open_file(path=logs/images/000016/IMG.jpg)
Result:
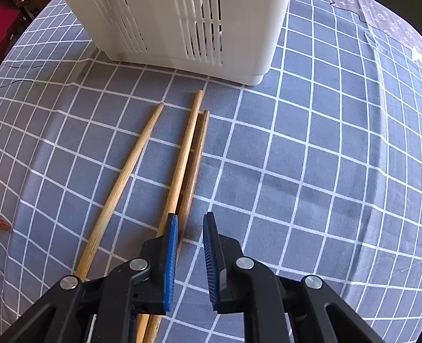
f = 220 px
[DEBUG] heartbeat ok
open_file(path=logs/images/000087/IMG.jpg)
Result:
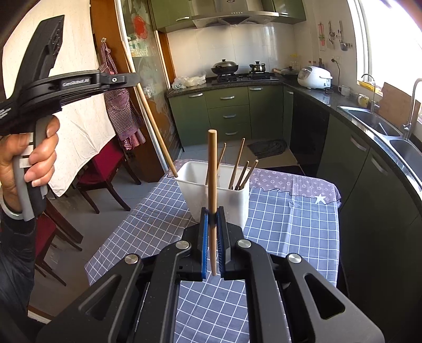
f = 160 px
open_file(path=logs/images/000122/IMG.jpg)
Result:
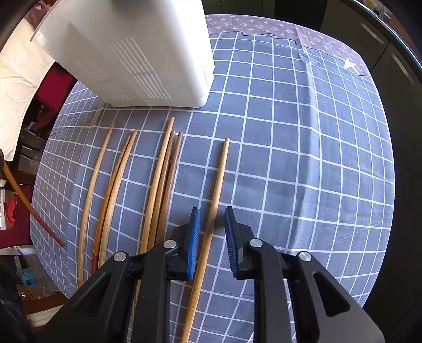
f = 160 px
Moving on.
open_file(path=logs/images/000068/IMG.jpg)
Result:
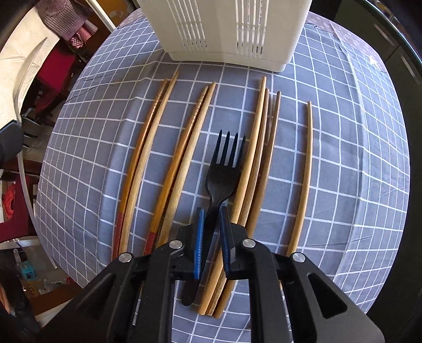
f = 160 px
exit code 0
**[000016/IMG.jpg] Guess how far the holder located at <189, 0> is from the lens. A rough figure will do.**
0.09 meters.

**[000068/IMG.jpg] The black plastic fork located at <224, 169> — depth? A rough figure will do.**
0.13 meters.

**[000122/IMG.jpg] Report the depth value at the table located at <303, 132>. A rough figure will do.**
0.13 meters.

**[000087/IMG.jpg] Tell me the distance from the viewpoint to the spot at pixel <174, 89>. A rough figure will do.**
1.74 meters.

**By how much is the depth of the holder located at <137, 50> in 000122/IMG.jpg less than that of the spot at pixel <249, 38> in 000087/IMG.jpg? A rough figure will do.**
1.45 meters.

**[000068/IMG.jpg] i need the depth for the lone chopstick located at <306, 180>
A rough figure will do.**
0.12 meters.

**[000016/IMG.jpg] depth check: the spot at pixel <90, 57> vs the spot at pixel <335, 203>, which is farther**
The spot at pixel <90, 57>.

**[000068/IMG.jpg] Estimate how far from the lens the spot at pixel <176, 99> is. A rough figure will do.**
0.15 meters.

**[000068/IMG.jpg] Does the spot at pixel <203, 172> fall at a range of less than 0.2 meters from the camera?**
Yes.

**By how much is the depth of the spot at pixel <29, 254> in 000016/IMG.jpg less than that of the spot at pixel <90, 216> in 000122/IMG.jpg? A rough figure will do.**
0.02 meters.

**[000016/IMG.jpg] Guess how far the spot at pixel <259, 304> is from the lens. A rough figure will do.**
0.06 meters.

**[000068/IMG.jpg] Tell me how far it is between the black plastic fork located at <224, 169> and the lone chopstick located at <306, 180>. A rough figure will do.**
0.07 meters.

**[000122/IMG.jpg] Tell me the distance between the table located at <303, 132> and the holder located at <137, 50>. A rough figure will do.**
0.15 meters.

